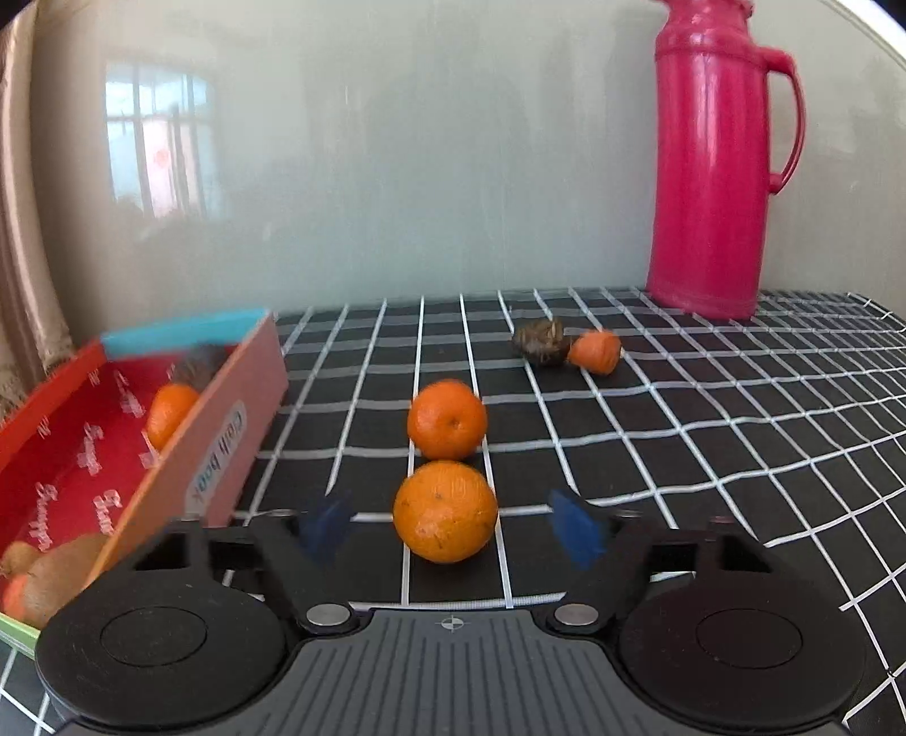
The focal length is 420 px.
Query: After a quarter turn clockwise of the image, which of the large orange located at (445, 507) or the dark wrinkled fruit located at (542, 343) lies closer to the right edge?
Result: the dark wrinkled fruit
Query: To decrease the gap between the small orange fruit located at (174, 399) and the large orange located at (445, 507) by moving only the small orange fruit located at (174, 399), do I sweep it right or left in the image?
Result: right
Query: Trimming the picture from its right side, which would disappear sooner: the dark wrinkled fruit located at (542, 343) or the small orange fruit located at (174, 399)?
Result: the dark wrinkled fruit
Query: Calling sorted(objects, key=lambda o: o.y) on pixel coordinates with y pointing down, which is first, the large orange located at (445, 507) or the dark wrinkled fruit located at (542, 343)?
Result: the dark wrinkled fruit
